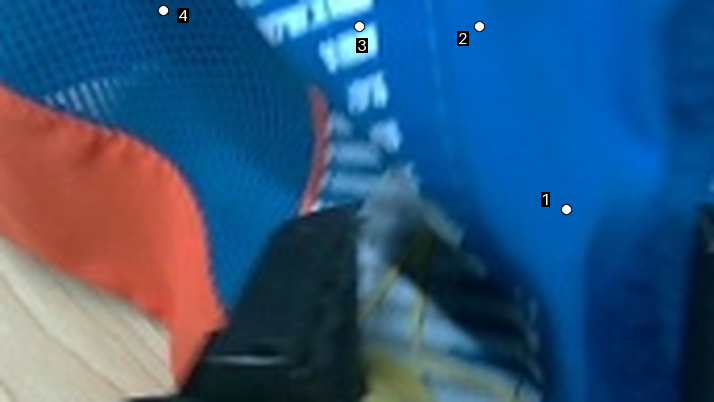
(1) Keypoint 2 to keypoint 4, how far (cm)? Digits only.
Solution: 4.7
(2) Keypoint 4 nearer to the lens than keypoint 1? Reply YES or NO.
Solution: NO.
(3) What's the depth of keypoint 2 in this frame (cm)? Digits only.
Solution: 8.3
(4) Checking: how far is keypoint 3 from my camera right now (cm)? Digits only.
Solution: 8.5
